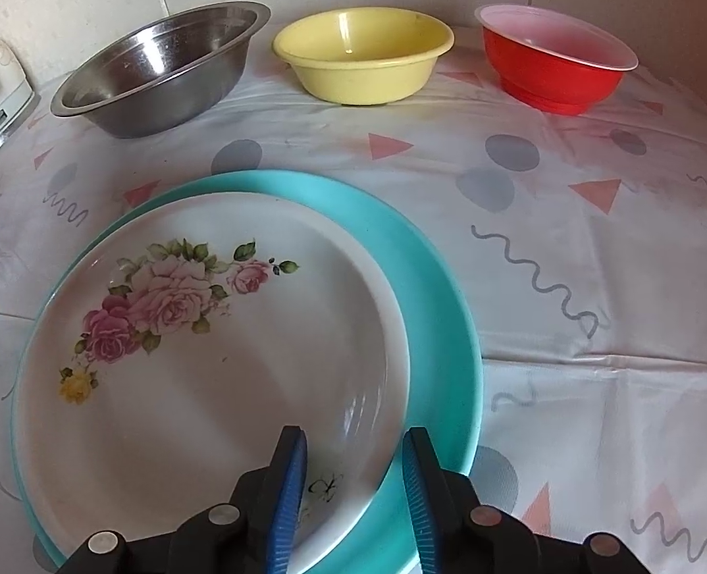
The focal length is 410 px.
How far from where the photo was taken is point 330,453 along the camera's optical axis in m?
0.122

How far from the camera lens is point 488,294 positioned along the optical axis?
0.524ft

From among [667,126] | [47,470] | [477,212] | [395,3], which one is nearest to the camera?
[47,470]

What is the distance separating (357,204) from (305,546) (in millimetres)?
136

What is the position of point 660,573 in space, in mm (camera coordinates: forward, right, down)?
(89, 117, 103)

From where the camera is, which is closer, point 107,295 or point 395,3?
point 107,295

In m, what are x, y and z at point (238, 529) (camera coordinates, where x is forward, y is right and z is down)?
(0.067, -0.023, 0.047)

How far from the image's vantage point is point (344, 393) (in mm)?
133

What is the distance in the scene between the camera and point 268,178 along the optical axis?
0.190m

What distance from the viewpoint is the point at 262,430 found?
0.131 meters

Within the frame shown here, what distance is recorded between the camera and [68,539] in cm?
9.5

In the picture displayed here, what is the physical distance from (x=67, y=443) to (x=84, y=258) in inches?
3.25

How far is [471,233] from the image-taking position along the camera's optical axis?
178mm

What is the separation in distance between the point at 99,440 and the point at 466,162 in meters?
0.218

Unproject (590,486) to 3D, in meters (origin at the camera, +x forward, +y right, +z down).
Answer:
(0.114, 0.086, 0.069)

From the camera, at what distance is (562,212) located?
0.600 feet

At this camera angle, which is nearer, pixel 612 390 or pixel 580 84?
pixel 612 390

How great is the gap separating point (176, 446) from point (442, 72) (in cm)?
28.8

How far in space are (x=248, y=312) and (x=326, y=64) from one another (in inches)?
5.74

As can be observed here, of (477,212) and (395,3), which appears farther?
(395,3)

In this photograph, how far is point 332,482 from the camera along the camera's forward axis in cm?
11.2

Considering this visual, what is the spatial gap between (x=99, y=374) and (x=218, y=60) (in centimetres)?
19.3

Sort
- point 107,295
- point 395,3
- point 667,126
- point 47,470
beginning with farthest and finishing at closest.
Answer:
point 395,3, point 667,126, point 107,295, point 47,470
